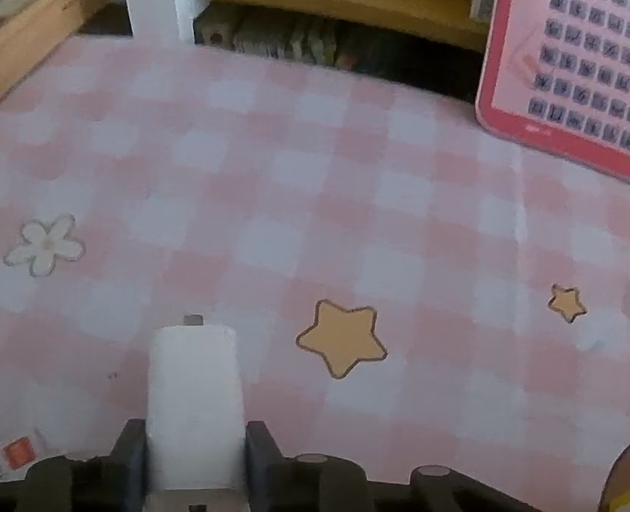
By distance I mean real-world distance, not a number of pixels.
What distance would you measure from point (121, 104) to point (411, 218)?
0.593ft

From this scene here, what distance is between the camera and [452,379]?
0.213 meters

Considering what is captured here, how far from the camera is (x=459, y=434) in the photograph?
0.651 ft

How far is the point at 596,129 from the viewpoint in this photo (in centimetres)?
29.7

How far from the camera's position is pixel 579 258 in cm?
26.1

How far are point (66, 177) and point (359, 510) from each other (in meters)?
0.247

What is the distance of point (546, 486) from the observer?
0.187 meters

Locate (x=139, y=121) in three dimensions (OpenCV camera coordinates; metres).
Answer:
(-0.097, -0.078, 0.300)

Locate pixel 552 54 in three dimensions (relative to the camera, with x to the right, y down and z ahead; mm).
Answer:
(141, -115, 285)

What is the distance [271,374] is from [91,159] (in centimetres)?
15.8

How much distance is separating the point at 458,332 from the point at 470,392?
28mm

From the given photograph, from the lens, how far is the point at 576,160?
30.7cm

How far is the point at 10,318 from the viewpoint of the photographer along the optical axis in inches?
8.32

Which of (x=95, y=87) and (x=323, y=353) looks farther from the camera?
(x=95, y=87)

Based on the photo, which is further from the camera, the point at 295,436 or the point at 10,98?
the point at 10,98

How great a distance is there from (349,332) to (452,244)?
72 millimetres

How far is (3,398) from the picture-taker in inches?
7.41

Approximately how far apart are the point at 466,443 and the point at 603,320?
9.9cm

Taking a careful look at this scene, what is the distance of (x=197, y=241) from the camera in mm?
246

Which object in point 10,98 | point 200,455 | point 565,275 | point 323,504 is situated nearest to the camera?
point 323,504

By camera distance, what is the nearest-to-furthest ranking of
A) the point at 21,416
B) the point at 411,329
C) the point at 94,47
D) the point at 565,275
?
the point at 21,416 → the point at 411,329 → the point at 565,275 → the point at 94,47

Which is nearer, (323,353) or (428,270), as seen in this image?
(323,353)

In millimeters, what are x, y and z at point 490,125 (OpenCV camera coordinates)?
(106, -76, 311)
